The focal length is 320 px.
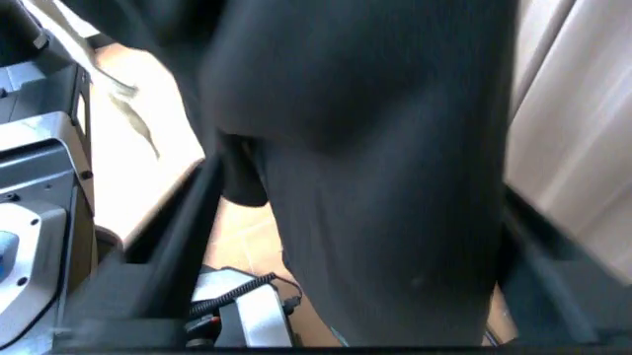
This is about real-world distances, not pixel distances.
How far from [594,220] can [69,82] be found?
1.069m

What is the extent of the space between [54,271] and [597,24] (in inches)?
31.82

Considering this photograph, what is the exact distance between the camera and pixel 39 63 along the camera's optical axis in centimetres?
40.8

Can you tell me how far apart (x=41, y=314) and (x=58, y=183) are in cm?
14.0

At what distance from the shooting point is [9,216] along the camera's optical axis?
29.0cm

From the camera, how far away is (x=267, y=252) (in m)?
1.078

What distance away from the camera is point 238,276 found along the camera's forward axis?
0.796 m

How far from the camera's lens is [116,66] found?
1.826 metres

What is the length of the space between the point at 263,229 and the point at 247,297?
0.389m

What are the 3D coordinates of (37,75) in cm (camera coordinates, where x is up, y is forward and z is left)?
(13.1, 40.1, 35.8)

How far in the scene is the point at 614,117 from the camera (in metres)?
0.595

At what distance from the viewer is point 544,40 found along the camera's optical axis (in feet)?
2.016

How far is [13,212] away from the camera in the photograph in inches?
11.53

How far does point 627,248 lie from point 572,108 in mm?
359

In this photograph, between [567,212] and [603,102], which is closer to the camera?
[603,102]

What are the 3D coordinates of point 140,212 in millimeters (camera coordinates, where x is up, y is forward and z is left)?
(-138, 1219, 674)

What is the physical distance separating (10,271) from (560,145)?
3.121 feet

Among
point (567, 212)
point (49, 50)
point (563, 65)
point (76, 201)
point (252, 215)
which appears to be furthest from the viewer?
point (252, 215)

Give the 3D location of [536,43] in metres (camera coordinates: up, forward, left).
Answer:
(0.271, 0.635, -0.452)

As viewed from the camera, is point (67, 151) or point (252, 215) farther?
point (252, 215)

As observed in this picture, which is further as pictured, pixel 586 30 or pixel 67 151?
pixel 586 30

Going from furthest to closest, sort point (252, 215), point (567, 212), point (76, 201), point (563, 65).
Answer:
point (252, 215) > point (567, 212) > point (563, 65) > point (76, 201)

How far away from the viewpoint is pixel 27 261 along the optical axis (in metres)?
0.261
